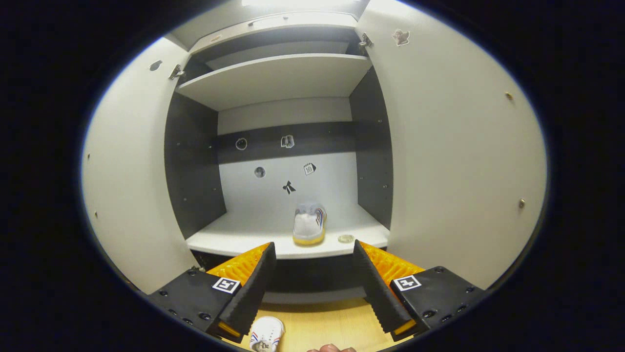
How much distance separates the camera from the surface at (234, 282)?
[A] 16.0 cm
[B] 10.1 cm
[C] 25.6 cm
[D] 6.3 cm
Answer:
[D] 6.3 cm
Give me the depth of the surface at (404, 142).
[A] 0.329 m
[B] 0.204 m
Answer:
[B] 0.204 m
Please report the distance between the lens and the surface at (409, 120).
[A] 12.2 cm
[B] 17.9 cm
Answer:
[B] 17.9 cm
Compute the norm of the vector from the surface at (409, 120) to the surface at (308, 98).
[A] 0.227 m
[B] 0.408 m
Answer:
[B] 0.408 m
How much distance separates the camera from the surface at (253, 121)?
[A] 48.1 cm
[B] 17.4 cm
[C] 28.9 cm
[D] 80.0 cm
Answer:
[A] 48.1 cm
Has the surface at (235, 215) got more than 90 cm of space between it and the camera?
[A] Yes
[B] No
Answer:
[B] No
